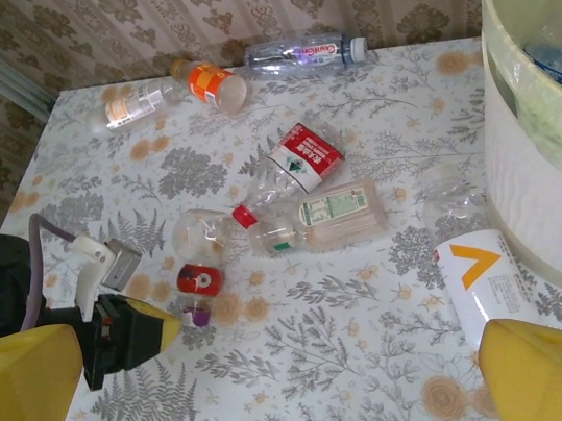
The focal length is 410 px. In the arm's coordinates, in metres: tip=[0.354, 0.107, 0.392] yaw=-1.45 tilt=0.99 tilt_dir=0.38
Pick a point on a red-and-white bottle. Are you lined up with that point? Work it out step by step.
Red-and-white bottle: at (308, 155)
Going straight down, the gripper lands at: (416, 390)
Offset right in the picture ≈ -0.081 m
Offset up in the picture ≈ 0.269 m
Picture right, in the arm's axes = (cos(yaw), sin(yaw)) = (cos(-1.45), sin(-1.45)) = (0.121, -0.993)
Picture up, in the arm's axes = (-sin(yaw), cos(yaw)) = (0.993, 0.121)
Move = offset right · picture right + offset up · picture up = -0.081 · (0.121, -0.993) + 0.269 · (0.993, 0.121) = (0.257, 0.113) m
New position = tip + move = (0.354, 0.107) + (0.257, 0.113) = (0.611, 0.220) m
Distance to move = √(0.257² + 0.113²) = 0.281 m
Lined up (within 0.02 m)? 0.281 ≥ 0.02, so no
